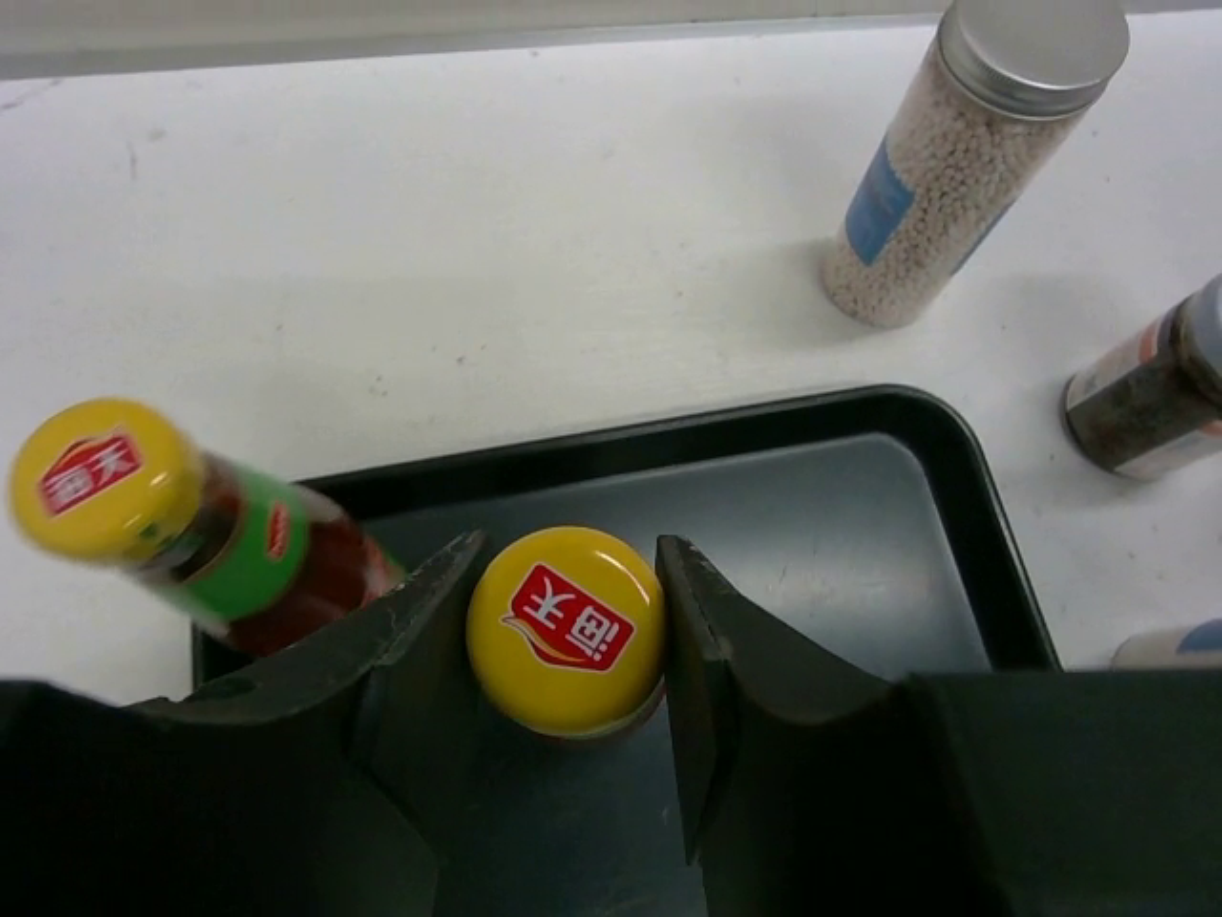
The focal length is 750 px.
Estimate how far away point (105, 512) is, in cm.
14.0
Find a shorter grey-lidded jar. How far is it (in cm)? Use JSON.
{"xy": [1012, 75], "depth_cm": 23.6}
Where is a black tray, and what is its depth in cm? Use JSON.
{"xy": [846, 507], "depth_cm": 34.1}
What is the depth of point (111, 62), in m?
0.42
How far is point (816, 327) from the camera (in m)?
0.37
